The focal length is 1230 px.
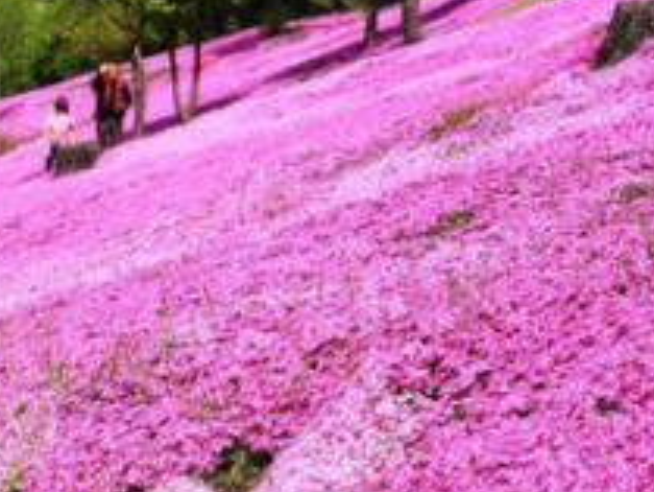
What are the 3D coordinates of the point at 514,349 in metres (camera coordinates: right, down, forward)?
(1.64, 0.93, 11.48)

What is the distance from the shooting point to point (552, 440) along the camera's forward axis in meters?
9.85

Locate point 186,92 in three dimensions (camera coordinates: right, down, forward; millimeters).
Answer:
(-7471, -8120, 64657)

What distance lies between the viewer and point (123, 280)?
60.0 feet

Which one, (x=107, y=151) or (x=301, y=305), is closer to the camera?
(x=301, y=305)

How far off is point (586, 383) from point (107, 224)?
16.2m

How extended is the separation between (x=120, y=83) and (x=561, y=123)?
91.9 feet

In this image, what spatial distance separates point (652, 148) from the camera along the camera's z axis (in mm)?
15798

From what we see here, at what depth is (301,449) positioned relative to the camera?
11080 millimetres

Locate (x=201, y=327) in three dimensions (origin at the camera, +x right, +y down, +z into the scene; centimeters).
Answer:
(-147, 96, 1435)

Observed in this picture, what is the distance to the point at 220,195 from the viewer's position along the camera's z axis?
23729mm

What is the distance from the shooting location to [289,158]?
25225mm

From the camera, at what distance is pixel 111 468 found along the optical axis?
11783 millimetres

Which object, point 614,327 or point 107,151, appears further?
point 107,151

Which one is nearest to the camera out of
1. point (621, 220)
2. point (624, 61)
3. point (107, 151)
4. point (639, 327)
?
point (639, 327)

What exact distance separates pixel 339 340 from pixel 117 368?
2.81 meters

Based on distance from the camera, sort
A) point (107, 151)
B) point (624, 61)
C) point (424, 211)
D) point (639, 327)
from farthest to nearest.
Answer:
1. point (107, 151)
2. point (624, 61)
3. point (424, 211)
4. point (639, 327)

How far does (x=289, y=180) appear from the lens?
2296 centimetres

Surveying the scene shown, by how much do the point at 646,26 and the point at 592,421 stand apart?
14.9m

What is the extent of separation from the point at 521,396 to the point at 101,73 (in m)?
35.9

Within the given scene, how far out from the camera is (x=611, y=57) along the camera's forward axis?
77.2 feet

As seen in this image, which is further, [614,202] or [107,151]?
[107,151]

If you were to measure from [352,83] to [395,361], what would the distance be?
25431 millimetres
